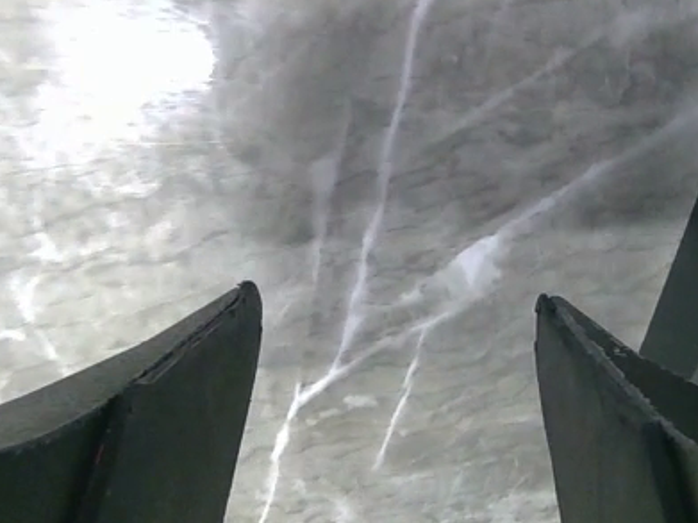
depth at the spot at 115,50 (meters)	0.142
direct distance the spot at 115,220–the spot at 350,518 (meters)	0.127
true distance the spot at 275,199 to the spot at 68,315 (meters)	0.064
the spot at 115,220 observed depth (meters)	0.167
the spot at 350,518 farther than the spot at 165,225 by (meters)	0.067
